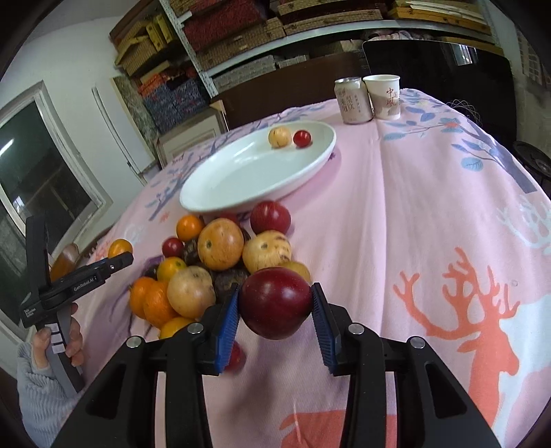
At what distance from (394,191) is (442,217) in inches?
2.39

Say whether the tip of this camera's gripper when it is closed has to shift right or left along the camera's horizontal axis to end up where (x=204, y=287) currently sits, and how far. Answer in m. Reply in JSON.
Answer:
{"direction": "left", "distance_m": 0.055}

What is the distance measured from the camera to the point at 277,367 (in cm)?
12.3

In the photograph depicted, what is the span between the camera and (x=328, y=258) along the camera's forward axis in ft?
0.563

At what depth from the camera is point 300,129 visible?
0.348 m

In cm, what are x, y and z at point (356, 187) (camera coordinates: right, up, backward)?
(8.8, 5.2, -21.8)

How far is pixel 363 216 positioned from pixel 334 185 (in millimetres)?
65

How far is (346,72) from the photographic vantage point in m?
0.809

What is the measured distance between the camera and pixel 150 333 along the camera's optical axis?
0.182 m

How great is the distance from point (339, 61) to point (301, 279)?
1171 millimetres

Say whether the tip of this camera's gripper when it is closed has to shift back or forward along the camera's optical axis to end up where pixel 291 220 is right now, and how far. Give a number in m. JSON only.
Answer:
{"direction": "forward", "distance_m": 0.094}

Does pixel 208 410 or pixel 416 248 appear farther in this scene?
pixel 416 248

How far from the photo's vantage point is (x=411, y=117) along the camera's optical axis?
28.9cm

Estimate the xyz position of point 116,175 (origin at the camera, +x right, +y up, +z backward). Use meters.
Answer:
(-1.102, 0.407, -1.112)

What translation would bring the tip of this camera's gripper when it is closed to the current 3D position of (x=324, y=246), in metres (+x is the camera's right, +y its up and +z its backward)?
(0.040, 0.027, -0.053)

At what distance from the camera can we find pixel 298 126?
35.2cm

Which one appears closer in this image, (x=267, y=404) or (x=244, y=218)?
(x=267, y=404)

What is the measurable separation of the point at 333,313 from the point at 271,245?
0.295 feet

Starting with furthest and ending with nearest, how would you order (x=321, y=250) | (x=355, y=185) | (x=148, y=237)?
(x=148, y=237) > (x=355, y=185) > (x=321, y=250)

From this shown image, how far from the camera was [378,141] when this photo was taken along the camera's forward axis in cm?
27.2

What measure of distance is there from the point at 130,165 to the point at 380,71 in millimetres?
1656

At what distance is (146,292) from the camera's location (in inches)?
6.79

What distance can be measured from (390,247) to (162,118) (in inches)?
69.12

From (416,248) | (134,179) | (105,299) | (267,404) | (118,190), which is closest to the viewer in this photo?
(267,404)

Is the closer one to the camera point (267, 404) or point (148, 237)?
point (267, 404)

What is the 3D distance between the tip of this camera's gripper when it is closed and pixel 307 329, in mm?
36

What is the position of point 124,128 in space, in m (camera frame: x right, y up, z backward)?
(-1.106, 0.772, -1.098)
